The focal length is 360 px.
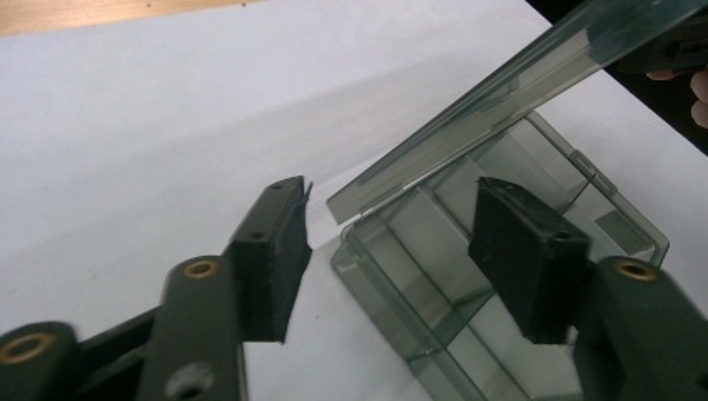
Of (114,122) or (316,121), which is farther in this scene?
(316,121)

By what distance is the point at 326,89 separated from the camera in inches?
10.58

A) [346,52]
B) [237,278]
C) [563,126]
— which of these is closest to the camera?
[237,278]

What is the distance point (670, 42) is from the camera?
0.596ft

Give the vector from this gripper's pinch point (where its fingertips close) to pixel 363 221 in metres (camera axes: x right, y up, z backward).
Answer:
(-0.006, -0.008, -0.059)

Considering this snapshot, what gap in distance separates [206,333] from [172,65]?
8.94 inches

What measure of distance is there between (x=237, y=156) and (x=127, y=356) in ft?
0.534

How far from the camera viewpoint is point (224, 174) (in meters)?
0.204

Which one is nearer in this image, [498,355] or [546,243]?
[546,243]

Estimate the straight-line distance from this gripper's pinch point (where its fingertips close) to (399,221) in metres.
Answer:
0.101

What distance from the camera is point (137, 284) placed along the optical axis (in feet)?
0.532

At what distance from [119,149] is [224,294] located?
16.9 centimetres

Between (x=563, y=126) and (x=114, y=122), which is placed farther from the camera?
(x=563, y=126)

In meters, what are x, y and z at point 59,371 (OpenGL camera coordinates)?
(-0.042, -0.024, -0.051)

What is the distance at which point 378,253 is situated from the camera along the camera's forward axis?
0.212m

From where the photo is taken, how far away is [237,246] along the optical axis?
0.248ft

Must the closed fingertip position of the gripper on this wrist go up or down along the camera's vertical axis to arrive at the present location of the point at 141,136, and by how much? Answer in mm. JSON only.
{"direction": "up", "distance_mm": 38}

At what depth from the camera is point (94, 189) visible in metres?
0.177

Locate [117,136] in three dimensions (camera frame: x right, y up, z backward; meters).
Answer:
(-0.128, 0.035, -0.196)

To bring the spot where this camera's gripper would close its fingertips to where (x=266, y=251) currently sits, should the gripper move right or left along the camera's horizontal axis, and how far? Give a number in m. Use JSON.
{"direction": "left", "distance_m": 0.028}

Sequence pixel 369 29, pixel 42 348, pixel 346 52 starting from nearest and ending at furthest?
pixel 42 348 < pixel 346 52 < pixel 369 29

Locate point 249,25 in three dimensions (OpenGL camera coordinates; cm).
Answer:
(-8.0, 13.4, -27.7)

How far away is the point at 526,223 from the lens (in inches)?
3.00

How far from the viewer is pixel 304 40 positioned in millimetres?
289

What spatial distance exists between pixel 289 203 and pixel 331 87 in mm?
199

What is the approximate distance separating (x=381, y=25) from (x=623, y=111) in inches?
11.70

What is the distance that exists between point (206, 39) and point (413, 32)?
0.195 m
